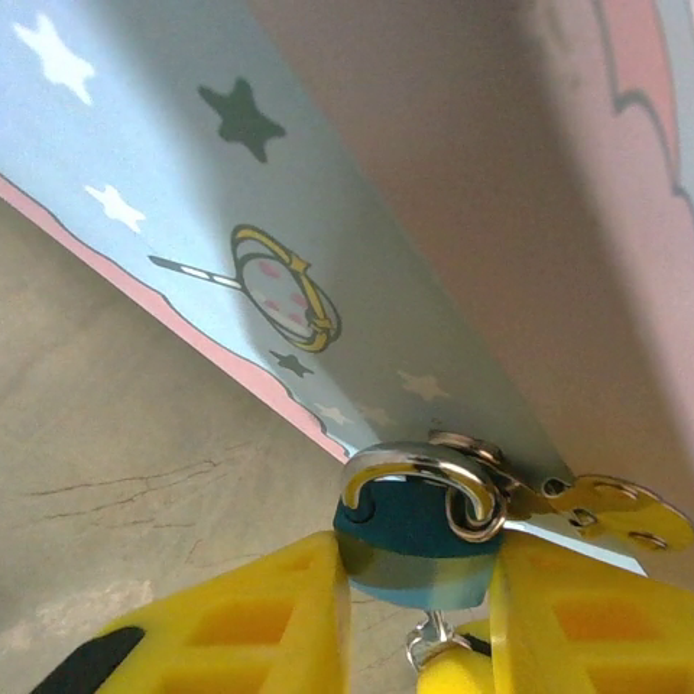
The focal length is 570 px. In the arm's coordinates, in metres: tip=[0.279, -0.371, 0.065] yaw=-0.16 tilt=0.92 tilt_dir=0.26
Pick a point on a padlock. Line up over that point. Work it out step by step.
Padlock: at (412, 557)
Going straight down, the gripper lands at: (420, 563)
Error right in the picture ≈ -0.010 m
Error up in the picture ≈ 0.007 m
Picture right, in the arm's axes = (cos(yaw), sin(yaw)) = (cos(-0.16), sin(-0.16)) = (0.987, -0.159)
Picture up, in the arm's axes = (-sin(yaw), cos(yaw)) = (0.159, 0.987)
Move = error right × picture right + error up × picture up = -0.010 × (0.987, -0.159) + 0.007 × (0.159, 0.987) = (-0.009, 0.008) m
Target = tip + move = (0.279, -0.371) + (-0.009, 0.008) = (0.270, -0.363) m
Length of the move = √((-0.009)² + 0.008²) = 0.012 m
Already lined up (within 0.02 m)? 0.012 < 0.02, so yes
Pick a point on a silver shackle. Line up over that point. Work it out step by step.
Silver shackle: at (421, 467)
Going straight down, the gripper lands at: (420, 563)
Error right in the picture ≈ -0.012 m
Error up in the picture ≈ 0.021 m
Picture right, in the arm's axes = (cos(yaw), sin(yaw)) = (cos(-0.16), sin(-0.16)) = (0.987, -0.159)
Picture up, in the arm's axes = (-sin(yaw), cos(yaw)) = (0.159, 0.987)
Move = error right × picture right + error up × picture up = -0.012 × (0.987, -0.159) + 0.021 × (0.159, 0.987) = (-0.009, 0.023) m
Target = tip + move = (0.279, -0.371) + (-0.009, 0.023) = (0.270, -0.348) m
Length of the move = √((-0.009)² + 0.023²) = 0.025 m
Already lined up (within 0.02 m)? 0.025 ≥ 0.02, so no
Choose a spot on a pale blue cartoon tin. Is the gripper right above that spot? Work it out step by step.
Pale blue cartoon tin: at (540, 217)
Going straight down, the gripper lands at: (420, 563)
Error right in the picture ≈ -0.028 m (measured parallel to the ground, though from here the point appears right of the landing spot)
Error up in the picture ≈ 0.050 m
Picture right, in the arm's axes = (cos(yaw), sin(yaw)) = (cos(-0.16), sin(-0.16)) = (0.987, -0.159)
Picture up, in the arm's axes = (-sin(yaw), cos(yaw)) = (0.159, 0.987)
Move = error right × picture right + error up × picture up = -0.028 × (0.987, -0.159) + 0.050 × (0.159, 0.987) = (-0.020, 0.054) m
Target = tip + move = (0.279, -0.371) + (-0.020, 0.054) = (0.259, -0.317) m
Length of the move = √((-0.020)² + 0.054²) = 0.058 m
Lined up (within 0.02 m)? 0.058 ≥ 0.02, so no
